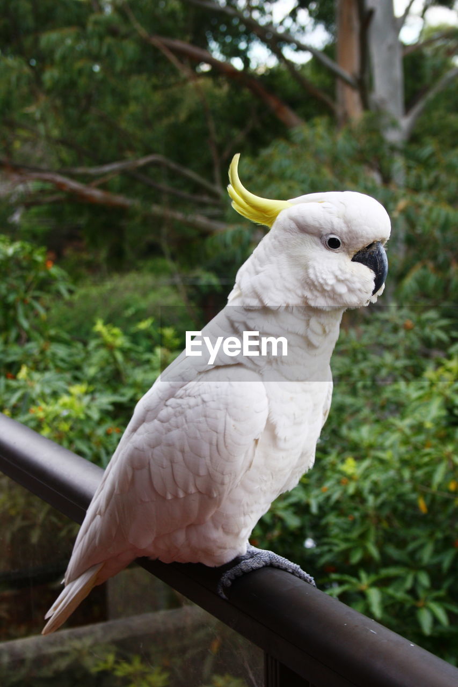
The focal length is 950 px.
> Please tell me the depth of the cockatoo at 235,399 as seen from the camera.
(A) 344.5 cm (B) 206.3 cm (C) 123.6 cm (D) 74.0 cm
(D) 74.0 cm
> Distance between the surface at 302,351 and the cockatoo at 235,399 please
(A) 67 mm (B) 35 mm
(A) 67 mm
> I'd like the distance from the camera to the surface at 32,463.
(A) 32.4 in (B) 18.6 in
(A) 32.4 in
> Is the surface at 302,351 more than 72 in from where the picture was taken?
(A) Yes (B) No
(B) No
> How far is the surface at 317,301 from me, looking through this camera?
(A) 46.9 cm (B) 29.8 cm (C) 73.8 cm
(C) 73.8 cm
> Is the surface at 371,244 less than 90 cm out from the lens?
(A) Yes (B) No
(A) Yes
